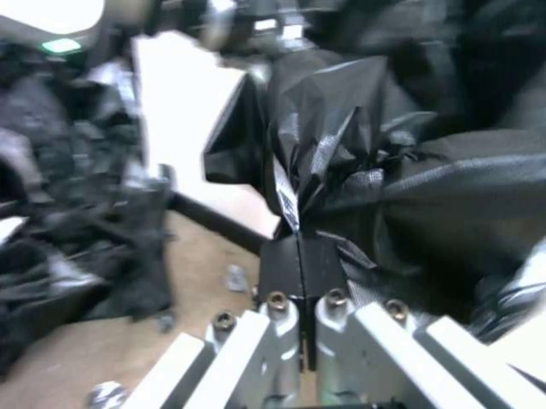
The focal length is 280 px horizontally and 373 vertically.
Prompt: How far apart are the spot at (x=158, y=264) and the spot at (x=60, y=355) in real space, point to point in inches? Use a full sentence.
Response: The distance separating the spot at (x=158, y=264) and the spot at (x=60, y=355) is roughly 7.9 inches.

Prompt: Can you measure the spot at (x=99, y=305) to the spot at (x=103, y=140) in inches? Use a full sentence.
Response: A straight line from the spot at (x=99, y=305) to the spot at (x=103, y=140) would be 14.2 inches long.

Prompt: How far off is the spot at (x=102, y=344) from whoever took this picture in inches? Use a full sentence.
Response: The depth of the spot at (x=102, y=344) is 19.8 inches.

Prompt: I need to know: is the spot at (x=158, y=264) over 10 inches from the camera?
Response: yep

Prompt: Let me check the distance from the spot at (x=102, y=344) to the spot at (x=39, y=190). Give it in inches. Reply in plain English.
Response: Straight-line distance, the spot at (x=102, y=344) to the spot at (x=39, y=190): 9.6 inches.

